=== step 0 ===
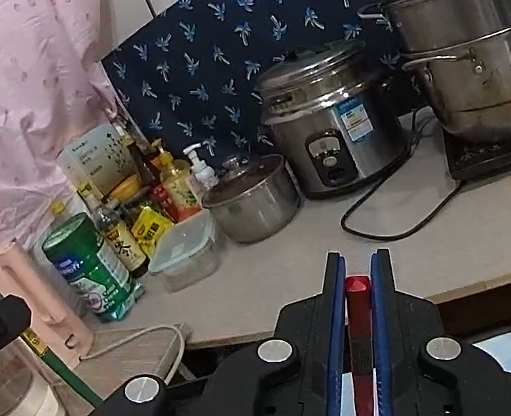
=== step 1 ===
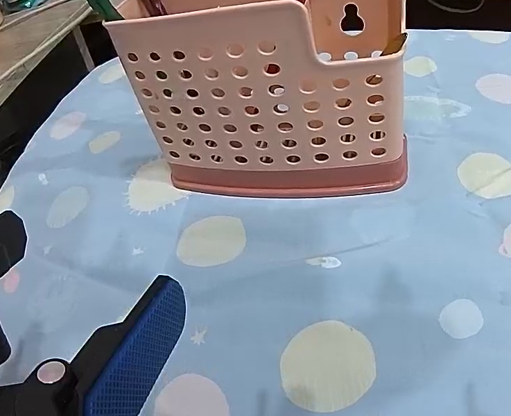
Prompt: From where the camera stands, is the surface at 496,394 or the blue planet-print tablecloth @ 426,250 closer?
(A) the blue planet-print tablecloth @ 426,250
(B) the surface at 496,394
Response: (B) the surface at 496,394

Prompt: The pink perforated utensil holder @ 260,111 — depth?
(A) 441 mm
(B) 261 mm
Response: (B) 261 mm

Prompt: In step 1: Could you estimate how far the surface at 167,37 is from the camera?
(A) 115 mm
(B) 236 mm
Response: (B) 236 mm

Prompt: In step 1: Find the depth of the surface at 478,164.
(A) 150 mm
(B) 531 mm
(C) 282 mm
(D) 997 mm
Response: (C) 282 mm

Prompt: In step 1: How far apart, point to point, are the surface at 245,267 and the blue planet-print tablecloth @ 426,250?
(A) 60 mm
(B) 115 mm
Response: (B) 115 mm

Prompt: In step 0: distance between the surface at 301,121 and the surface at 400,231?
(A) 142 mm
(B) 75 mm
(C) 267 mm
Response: (C) 267 mm

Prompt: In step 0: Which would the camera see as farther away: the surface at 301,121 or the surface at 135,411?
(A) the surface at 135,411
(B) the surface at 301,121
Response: (B) the surface at 301,121

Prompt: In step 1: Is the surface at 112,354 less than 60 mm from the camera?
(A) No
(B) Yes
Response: (A) No

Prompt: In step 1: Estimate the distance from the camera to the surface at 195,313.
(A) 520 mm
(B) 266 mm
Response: (B) 266 mm

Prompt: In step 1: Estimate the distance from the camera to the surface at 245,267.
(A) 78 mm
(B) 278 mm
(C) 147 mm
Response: (B) 278 mm

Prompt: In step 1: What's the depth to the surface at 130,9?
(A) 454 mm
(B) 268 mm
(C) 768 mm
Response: (B) 268 mm

